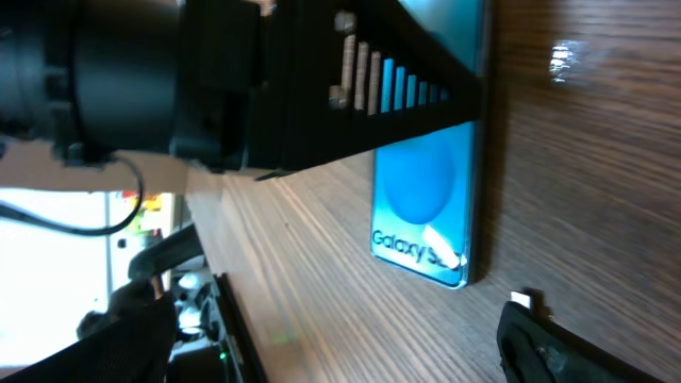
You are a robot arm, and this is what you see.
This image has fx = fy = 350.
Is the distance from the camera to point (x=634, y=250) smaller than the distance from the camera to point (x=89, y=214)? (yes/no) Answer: Yes.
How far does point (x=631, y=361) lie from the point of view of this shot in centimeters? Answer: 10.7
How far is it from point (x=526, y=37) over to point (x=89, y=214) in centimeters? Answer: 261.1
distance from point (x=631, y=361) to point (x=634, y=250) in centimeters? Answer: 3.5
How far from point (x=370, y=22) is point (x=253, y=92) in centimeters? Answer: 4.3
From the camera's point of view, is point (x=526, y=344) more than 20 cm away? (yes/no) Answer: No.
